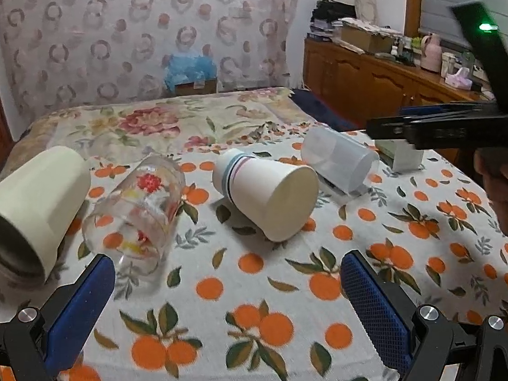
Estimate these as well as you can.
Prompt: Suppose a toy car drives from the cream tumbler straight to the photo's left side. Does it have to cross the middle of the photo?
Response: No

Prompt: Does nudging the paper cup toward the right edge of the picture mean closing in on the cream tumbler sideways?
Response: No

